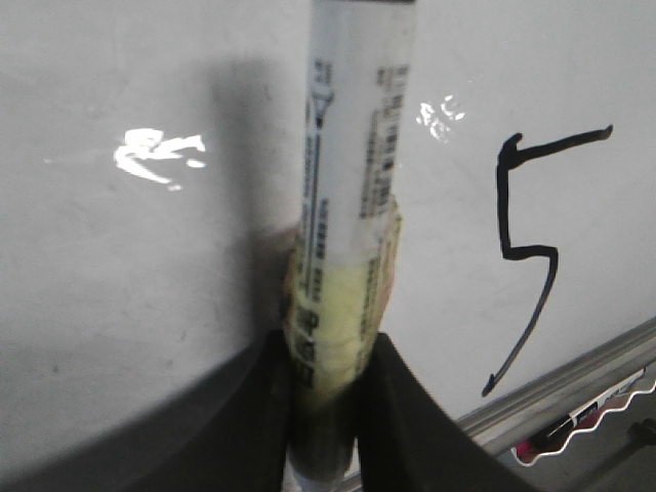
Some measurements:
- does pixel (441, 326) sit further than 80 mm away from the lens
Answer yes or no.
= Yes
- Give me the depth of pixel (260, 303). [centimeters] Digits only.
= 11.6
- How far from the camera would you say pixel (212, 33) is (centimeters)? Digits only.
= 9.5
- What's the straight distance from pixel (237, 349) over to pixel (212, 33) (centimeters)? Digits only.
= 6.8
